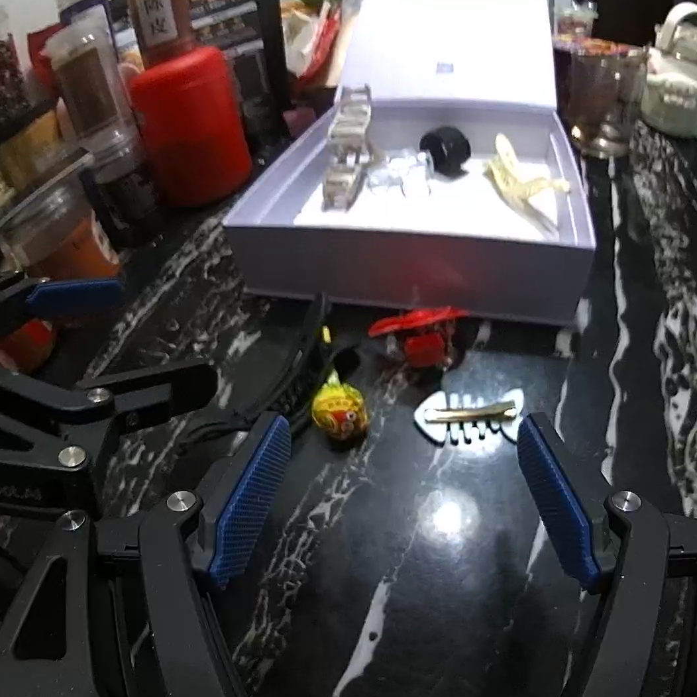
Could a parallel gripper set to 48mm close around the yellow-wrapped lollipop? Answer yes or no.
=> Yes.
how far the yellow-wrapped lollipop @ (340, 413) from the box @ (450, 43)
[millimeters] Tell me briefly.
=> Approximately 386mm.
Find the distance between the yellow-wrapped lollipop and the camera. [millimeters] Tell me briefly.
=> About 178mm.
